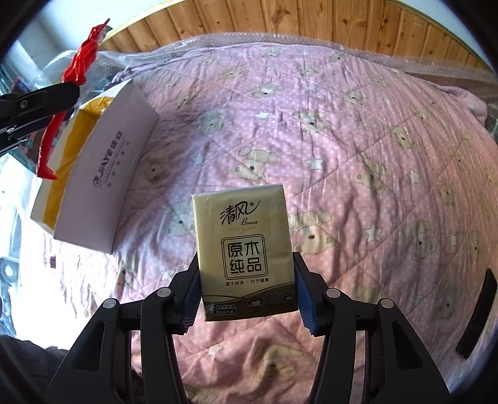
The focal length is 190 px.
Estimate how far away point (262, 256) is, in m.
0.099
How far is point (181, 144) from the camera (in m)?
0.315
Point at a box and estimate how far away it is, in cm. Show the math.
Location: (244, 250)
Endpoints: (198, 258), (291, 248)
Span in the image = √((291 - 198)² + (258 - 248)²) = 94 px
Actual span ≈ 5.1 cm
Depth = focal length · actual span / span in the image = 190 · 5.1 / 94 = 10.3 cm
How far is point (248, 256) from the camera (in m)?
0.099
